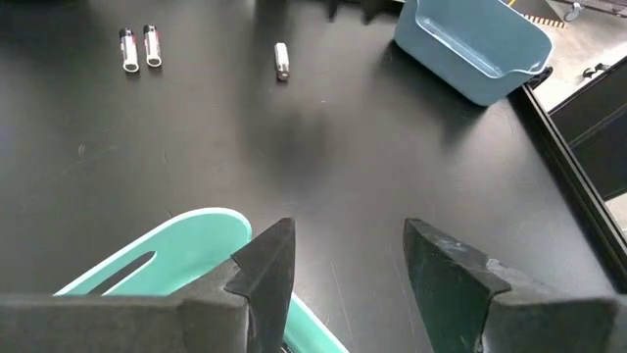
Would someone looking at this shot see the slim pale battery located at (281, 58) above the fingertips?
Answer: Yes.
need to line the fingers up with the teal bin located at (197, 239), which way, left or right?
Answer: Left.
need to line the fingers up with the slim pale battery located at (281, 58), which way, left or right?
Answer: Left.
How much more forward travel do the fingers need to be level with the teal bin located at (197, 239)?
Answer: 83 mm.
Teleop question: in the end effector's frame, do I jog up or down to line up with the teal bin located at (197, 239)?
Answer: Down.
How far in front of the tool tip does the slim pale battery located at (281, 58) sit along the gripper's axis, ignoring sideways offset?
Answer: 314 mm.
